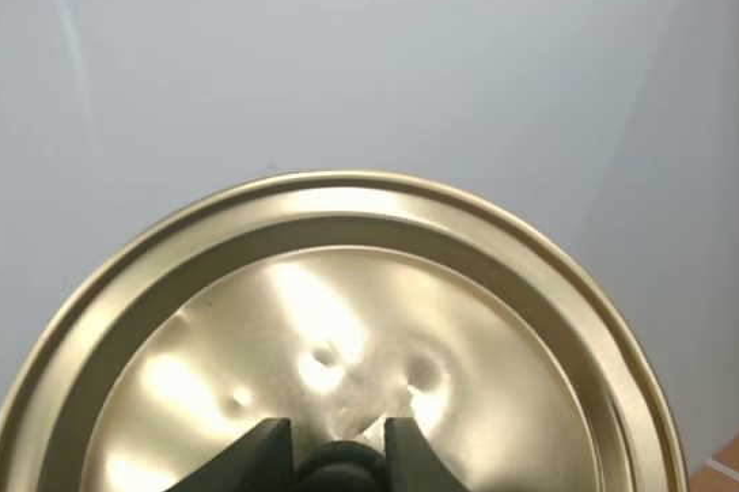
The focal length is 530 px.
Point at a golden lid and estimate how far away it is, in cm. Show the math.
Location: (495, 336)
Edges: (31, 354), (669, 417)
Apparent size = √((669 − 31)² + (417 − 354)²) = 641 px
Actual size ≈ 15.7 cm
Distance = focal length × actual size ÷ apparent size = 530 × 15.7 ÷ 641 = 13.0 cm
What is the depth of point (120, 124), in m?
0.37
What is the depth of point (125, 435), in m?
0.13
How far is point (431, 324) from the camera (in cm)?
14.2
